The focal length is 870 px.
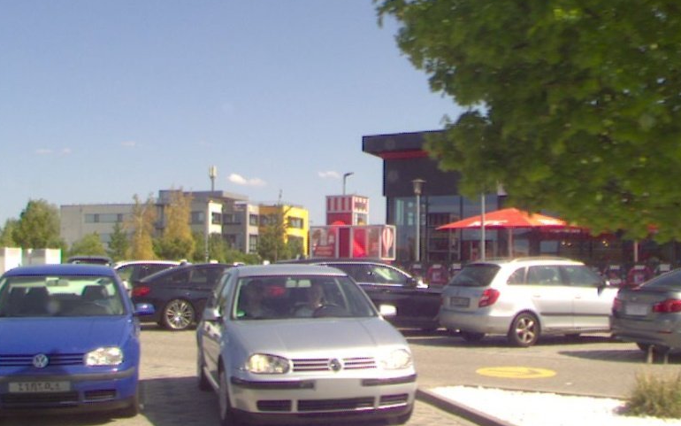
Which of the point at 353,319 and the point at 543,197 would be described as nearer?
the point at 543,197

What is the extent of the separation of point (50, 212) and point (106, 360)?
57.7 metres

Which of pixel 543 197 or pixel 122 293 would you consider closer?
pixel 543 197

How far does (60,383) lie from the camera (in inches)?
295

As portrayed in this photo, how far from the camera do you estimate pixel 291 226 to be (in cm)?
5166

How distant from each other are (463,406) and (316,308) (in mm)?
1908

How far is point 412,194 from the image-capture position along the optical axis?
38602mm

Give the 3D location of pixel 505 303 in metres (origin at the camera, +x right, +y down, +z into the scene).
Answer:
(2.80, 1.48, 14.77)

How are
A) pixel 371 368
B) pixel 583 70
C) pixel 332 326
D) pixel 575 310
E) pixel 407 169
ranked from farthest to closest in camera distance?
pixel 407 169 > pixel 575 310 > pixel 332 326 > pixel 371 368 > pixel 583 70

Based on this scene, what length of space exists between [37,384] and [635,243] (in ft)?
18.5

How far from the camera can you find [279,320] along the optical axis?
9250 millimetres

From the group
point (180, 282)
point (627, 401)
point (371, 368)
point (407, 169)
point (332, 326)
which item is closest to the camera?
point (371, 368)

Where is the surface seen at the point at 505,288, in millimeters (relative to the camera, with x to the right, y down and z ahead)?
(2784, 1235, 14729)

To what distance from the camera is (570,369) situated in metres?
12.0

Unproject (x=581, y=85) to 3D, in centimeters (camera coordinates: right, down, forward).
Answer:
(85, -43, 312)

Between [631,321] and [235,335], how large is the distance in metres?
7.74

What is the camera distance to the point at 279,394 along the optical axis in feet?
22.9

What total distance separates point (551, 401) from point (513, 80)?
6.49 metres

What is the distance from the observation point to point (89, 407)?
7612mm

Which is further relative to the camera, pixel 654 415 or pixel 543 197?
pixel 654 415

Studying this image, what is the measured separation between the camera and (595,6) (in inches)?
110

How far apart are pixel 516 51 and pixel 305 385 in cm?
427

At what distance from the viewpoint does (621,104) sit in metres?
3.23
